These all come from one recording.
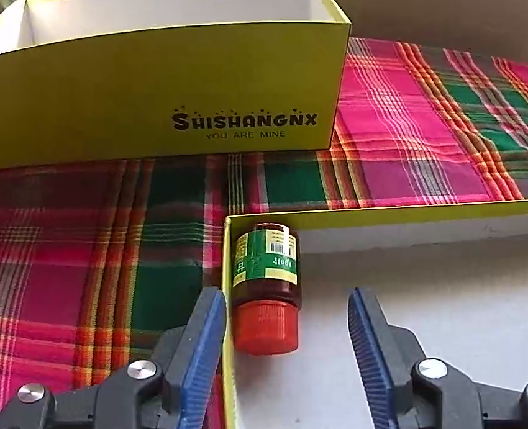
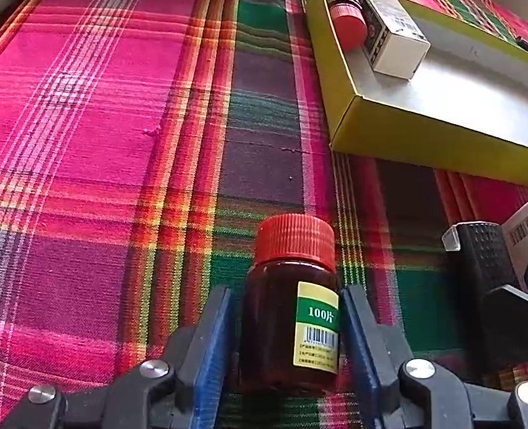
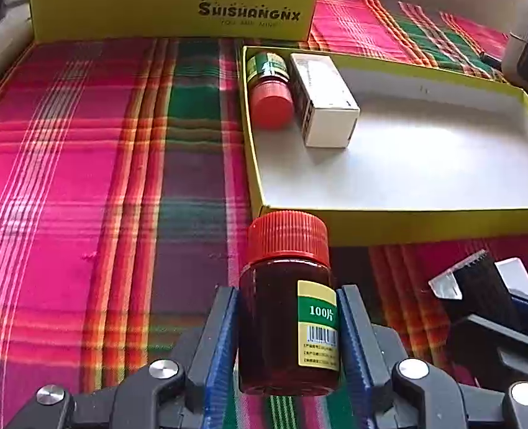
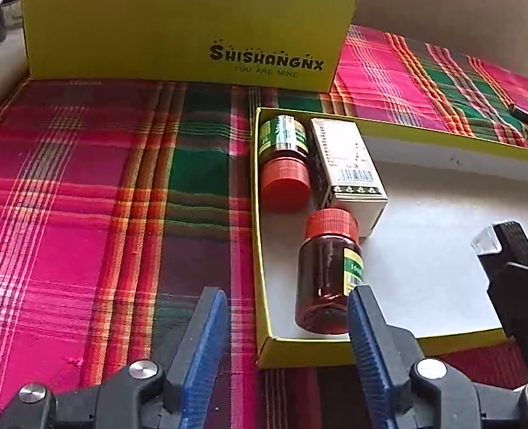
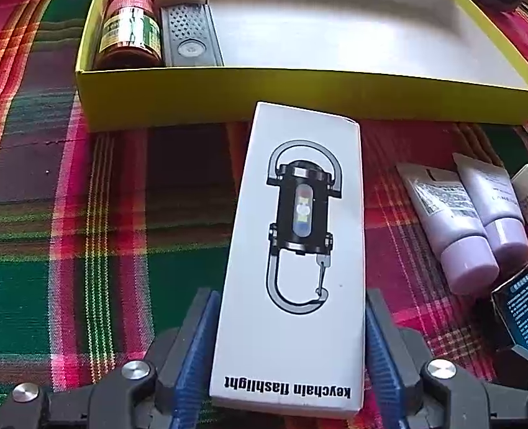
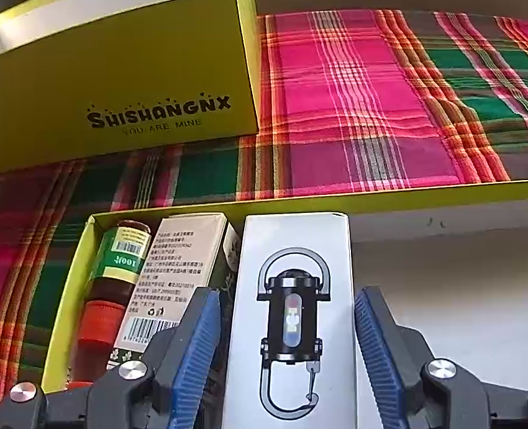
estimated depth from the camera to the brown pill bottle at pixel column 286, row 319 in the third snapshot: 10.1 centimetres
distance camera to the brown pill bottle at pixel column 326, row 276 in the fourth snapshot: 15.9 centimetres
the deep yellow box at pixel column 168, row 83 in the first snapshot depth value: 21.3 centimetres
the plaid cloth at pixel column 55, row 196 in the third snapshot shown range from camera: 19.7 centimetres
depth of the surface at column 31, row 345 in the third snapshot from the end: 14.7 centimetres
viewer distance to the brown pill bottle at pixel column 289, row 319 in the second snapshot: 10.0 centimetres
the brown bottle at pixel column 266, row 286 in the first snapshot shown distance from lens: 16.0 centimetres
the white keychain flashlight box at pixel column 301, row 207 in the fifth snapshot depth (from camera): 12.2 centimetres
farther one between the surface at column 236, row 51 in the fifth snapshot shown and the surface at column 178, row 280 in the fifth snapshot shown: The surface at column 236, row 51 in the fifth snapshot shown
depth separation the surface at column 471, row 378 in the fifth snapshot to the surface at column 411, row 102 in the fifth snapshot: 11.0 centimetres
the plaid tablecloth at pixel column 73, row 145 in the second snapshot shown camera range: 15.1 centimetres
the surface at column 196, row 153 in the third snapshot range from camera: 23.0 centimetres
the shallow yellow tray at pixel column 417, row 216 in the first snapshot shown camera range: 19.3 centimetres
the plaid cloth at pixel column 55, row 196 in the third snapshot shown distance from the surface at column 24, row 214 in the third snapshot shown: 2.1 centimetres
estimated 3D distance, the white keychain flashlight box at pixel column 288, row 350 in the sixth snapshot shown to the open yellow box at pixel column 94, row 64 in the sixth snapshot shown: 18.2 centimetres
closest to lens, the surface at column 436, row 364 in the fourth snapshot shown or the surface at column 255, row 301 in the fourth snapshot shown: The surface at column 436, row 364 in the fourth snapshot shown
